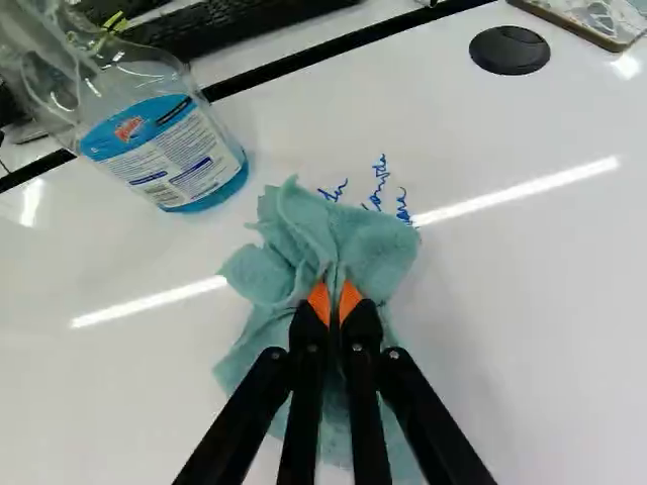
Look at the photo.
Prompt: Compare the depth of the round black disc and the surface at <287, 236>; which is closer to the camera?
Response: the surface at <287, 236>

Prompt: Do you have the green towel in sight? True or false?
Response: true

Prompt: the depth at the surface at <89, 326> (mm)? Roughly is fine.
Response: 248 millimeters

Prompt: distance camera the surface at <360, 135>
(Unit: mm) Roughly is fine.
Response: 275 millimeters

